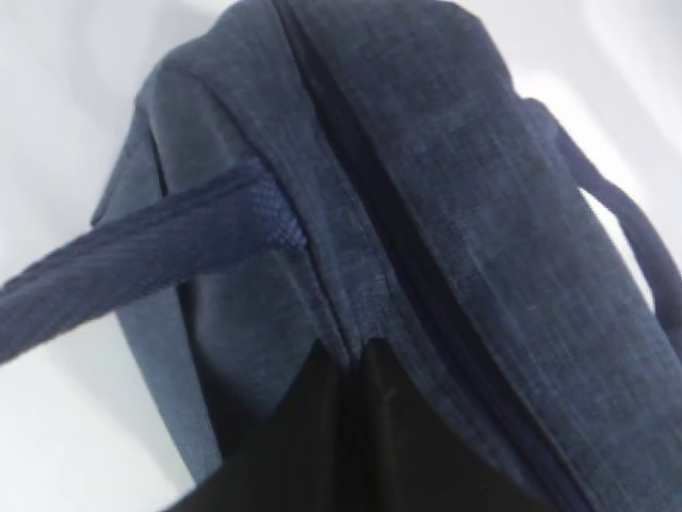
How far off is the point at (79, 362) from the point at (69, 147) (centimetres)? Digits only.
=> 12.2
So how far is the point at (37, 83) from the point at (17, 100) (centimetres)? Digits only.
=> 1.5
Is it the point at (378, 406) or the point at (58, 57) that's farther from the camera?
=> point at (58, 57)
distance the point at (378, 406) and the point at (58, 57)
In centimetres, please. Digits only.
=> 31.1
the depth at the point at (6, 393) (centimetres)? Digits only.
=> 27.9
